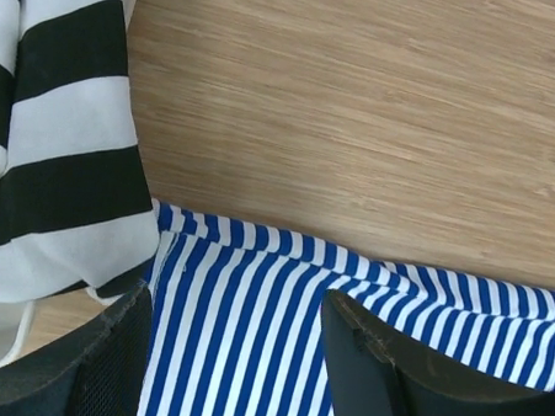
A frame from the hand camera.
What depth would a depth sensor at the camera report for the spot at pixel (x=320, y=260)? 19.9 cm
What depth would a depth sensor at the camera report for the spot at pixel (x=390, y=384)? 8.0 cm
What depth would a depth sensor at the camera report for the spot at pixel (x=513, y=30)? 21.3 cm
What depth would a depth sensor at the camera report for the spot at pixel (x=475, y=188)? 22.0 cm
What depth would a depth sensor at the camera report for the spot at pixel (x=531, y=341)? 23.3 cm
